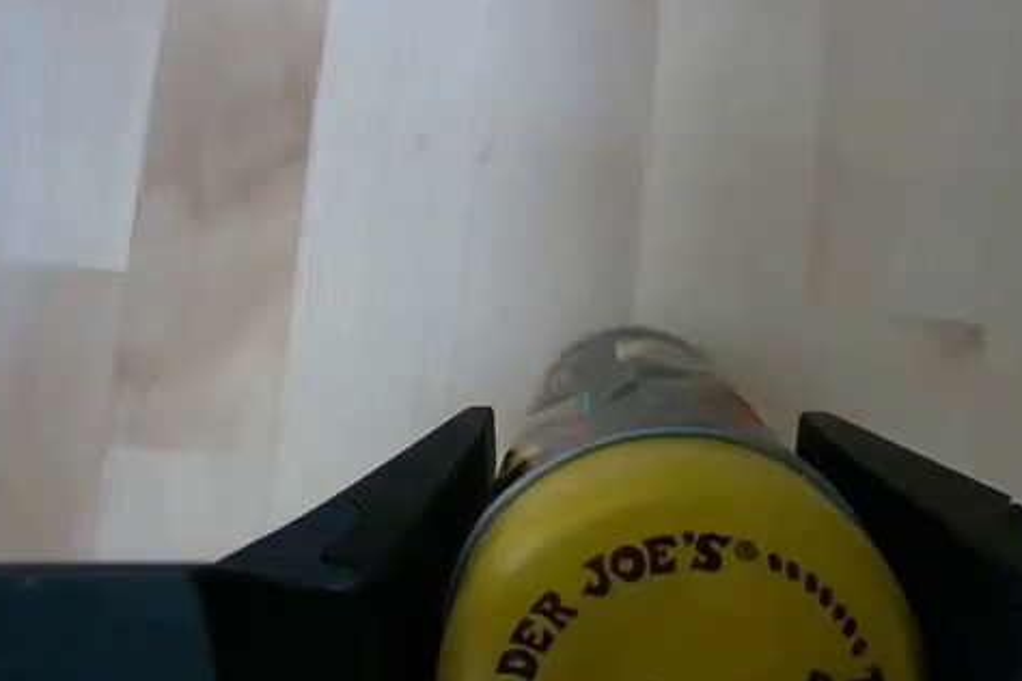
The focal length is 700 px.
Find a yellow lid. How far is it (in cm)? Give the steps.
Position in the image: (673, 580)
Edge pixels: (464, 570), (887, 570)
Span in pixels = 887 - 464 = 423 px
Physical span ≈ 4.2 cm
Depth = focal length · physical span / span in pixels = 700 · 4.2 / 423 = 7.0 cm
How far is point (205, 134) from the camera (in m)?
0.192
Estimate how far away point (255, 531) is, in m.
0.186
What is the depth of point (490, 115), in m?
0.190
